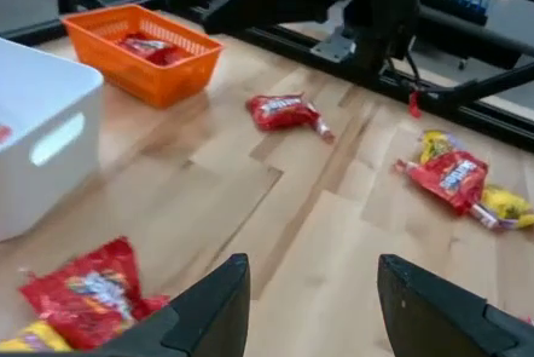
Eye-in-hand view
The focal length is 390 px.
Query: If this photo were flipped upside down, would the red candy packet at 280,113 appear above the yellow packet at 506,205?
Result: no
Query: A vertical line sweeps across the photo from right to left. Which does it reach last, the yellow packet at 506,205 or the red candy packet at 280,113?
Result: the red candy packet
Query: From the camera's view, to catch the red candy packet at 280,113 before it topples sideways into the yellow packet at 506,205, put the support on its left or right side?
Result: right
